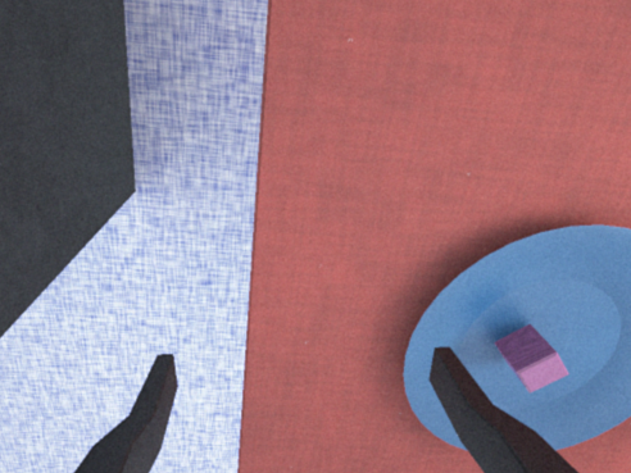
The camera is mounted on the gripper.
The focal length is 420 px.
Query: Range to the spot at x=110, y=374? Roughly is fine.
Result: roughly 124 cm
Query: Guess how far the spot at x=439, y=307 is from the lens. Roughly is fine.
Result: roughly 28 cm
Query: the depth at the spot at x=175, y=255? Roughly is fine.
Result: roughly 111 cm
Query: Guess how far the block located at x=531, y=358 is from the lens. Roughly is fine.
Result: roughly 28 cm
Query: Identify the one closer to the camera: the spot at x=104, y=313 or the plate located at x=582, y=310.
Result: the plate located at x=582, y=310
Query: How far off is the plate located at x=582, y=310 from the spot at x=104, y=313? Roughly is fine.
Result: roughly 117 cm
